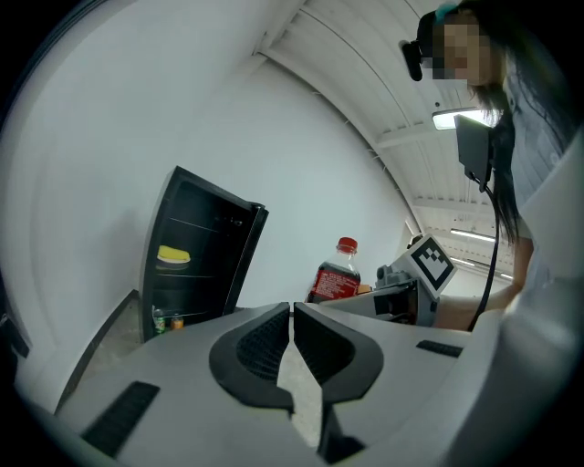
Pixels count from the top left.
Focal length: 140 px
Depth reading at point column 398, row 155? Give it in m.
1.77
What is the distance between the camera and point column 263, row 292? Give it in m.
1.34
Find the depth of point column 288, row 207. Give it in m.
1.32
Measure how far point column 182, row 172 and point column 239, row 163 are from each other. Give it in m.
0.81
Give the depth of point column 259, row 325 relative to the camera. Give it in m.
0.07
